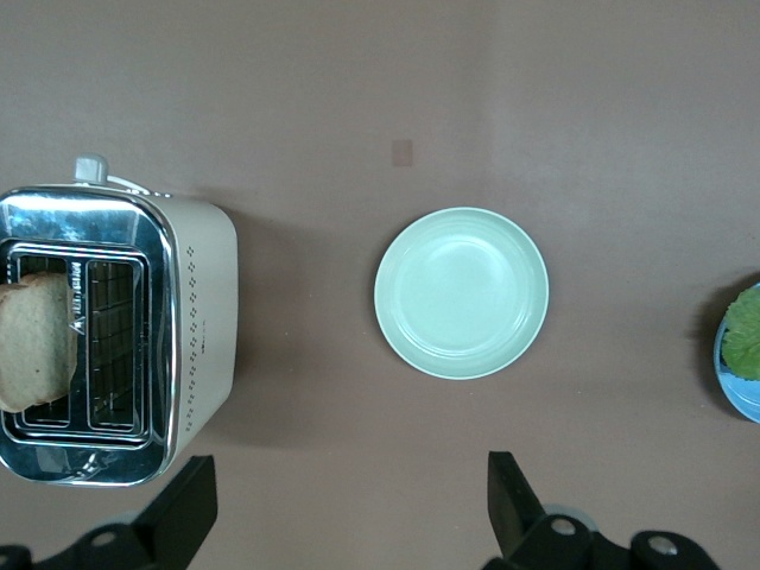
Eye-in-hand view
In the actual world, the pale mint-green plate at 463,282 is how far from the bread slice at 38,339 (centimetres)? 40.8 centimetres.
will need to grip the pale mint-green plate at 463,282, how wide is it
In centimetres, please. 19.9 centimetres.
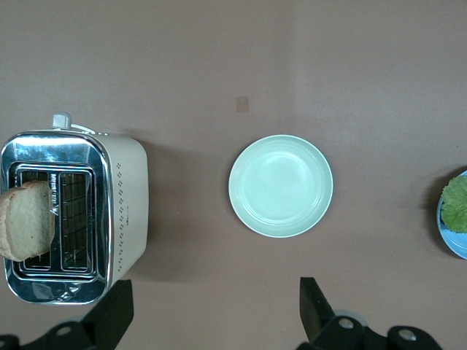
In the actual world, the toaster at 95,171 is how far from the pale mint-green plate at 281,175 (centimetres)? 32.7 centimetres.
